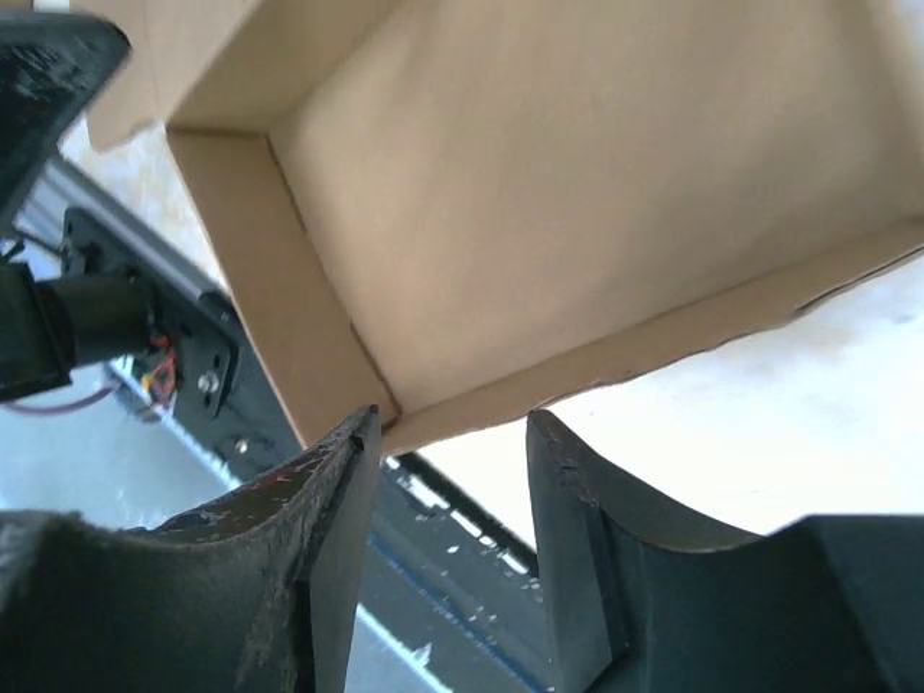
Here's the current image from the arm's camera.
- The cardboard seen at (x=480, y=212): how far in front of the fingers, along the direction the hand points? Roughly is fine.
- 0.14 m
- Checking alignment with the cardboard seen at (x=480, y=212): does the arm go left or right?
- Right
